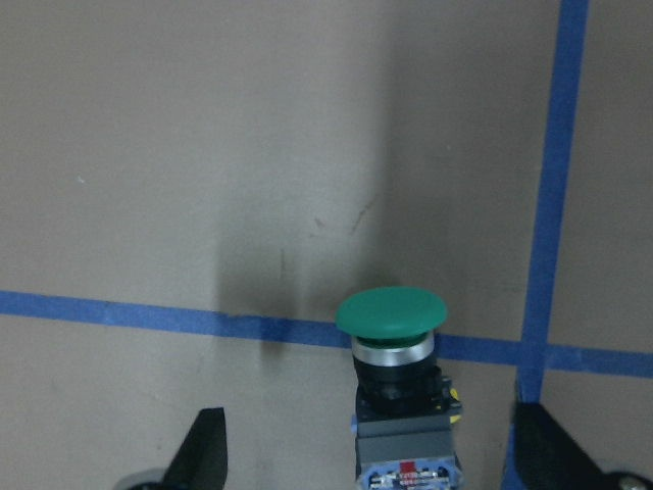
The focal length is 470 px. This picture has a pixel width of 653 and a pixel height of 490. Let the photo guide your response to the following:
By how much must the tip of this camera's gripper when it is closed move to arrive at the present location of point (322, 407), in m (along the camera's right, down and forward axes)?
(-0.015, 0.008, 0.033)

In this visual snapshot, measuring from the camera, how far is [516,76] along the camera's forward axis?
0.17 meters

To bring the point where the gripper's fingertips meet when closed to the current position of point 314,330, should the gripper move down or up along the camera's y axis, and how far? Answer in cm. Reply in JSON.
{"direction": "up", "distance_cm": 2.4}

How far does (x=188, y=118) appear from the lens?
18.1cm

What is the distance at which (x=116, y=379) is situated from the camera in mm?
196

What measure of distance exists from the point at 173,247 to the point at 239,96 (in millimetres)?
64

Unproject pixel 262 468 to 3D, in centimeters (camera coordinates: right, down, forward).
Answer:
(-2.8, 9.2, 19.8)

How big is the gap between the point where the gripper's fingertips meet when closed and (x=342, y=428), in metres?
0.04

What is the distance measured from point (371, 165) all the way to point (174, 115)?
7.8cm

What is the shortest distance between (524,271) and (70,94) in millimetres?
187

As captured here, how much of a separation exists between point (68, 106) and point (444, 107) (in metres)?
0.14

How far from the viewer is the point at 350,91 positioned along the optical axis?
176 mm

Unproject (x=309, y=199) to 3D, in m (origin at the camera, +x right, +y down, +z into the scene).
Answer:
(-0.008, -0.018, 0.182)

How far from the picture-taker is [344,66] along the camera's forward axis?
0.574ft

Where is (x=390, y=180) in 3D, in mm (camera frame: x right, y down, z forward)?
(23, -25, 179)

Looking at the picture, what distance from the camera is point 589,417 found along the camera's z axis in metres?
0.19

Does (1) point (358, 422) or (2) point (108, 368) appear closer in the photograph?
(1) point (358, 422)

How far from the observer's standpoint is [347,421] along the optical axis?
0.19m

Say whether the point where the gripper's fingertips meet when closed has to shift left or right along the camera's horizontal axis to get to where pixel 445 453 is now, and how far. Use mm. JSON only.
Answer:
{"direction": "right", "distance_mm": 27}

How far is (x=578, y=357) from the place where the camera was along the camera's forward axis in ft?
0.60

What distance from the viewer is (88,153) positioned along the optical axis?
0.605ft

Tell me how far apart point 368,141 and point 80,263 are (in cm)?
12.5

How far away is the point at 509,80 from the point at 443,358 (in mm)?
108

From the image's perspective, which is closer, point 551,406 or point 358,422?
point 358,422

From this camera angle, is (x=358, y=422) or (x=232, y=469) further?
(x=232, y=469)
